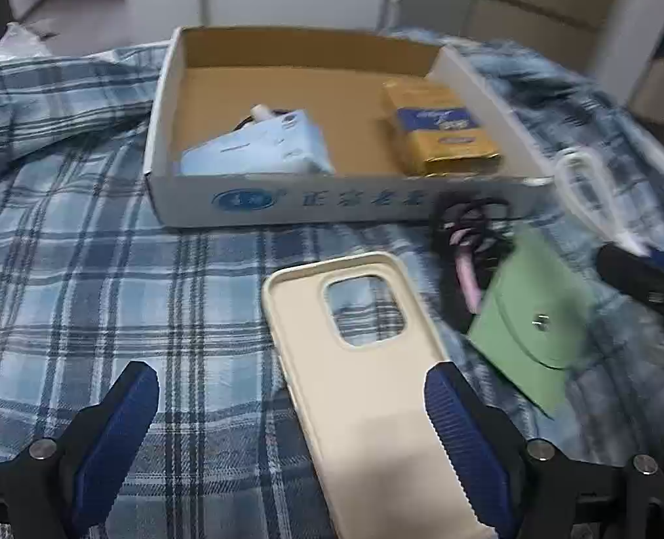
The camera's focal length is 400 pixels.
Give me the depth of the point at (244, 16). I need it in millimeters.
1144mm

Give me the depth of the point at (254, 444). I need it in millimeters.
151mm

Give me the depth of the point at (324, 461). I need it in millimeters.
150mm

Give me the depth of the point at (63, 34). I need it in millimeters.
1878mm

Give me the depth of the point at (171, 289). I need it in millimeters.
184mm

Give me the depth of the point at (402, 368). I need it in millimeters.
181mm

How much distance separates the camera from the point at (417, 391)? I need it in millimeters.
175mm

